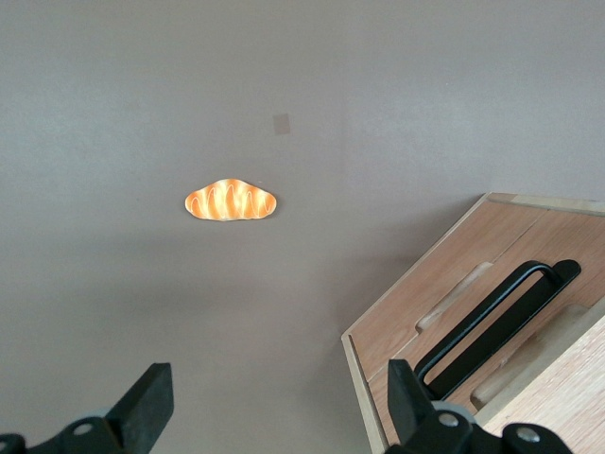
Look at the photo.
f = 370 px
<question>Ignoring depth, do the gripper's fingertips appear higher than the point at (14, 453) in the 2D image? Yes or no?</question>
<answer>Yes.</answer>
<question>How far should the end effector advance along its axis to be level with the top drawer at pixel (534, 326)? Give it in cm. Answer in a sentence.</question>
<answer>The approach-axis offset between the TCP and the top drawer at pixel (534, 326) is 14.3 centimeters.</answer>
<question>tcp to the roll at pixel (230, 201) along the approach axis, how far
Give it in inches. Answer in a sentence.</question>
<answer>In the pointing direction, the distance still to close between the jaws and the roll at pixel (230, 201) is 15.0 inches.</answer>
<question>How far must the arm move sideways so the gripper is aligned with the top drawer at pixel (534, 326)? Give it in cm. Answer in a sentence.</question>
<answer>Centering the tool tip on the top drawer at pixel (534, 326) calls for a sideways translation of 21.1 centimeters right.</answer>
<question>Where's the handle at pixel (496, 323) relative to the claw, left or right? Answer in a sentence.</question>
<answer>To bring the tool in line with the handle at pixel (496, 323), nudge it right.</answer>
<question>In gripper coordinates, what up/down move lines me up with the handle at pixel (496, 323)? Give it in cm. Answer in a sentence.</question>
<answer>The up/down move of the end effector in its own frame that lines it up with the handle at pixel (496, 323) is 6.1 centimeters down.</answer>
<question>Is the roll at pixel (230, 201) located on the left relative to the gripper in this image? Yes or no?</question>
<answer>yes</answer>
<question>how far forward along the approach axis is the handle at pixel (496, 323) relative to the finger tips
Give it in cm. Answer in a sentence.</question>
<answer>The remaining forward travel before the fingers are even with the handle at pixel (496, 323) is 16.9 centimeters.</answer>
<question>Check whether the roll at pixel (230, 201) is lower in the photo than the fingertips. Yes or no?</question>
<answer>No.</answer>
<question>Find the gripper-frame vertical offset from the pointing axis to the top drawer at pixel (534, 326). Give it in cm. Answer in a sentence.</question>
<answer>The up/down move of the end effector in its own frame that lines it up with the top drawer at pixel (534, 326) is 5.4 centimeters down.</answer>
